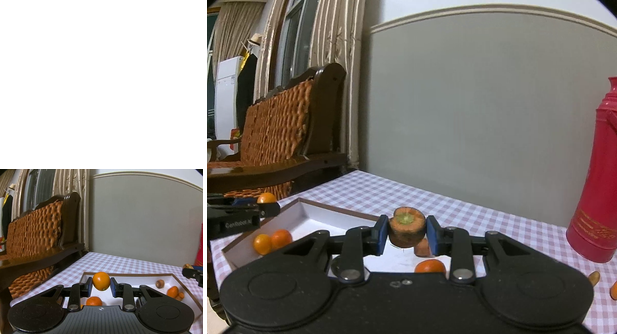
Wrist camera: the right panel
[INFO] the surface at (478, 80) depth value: 43cm.
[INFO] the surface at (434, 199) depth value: 49cm.
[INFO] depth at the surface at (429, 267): 22cm.
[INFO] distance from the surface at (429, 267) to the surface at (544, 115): 42cm.
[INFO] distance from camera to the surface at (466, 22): 39cm.
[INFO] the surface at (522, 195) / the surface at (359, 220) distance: 40cm.
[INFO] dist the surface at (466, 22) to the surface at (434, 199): 51cm.
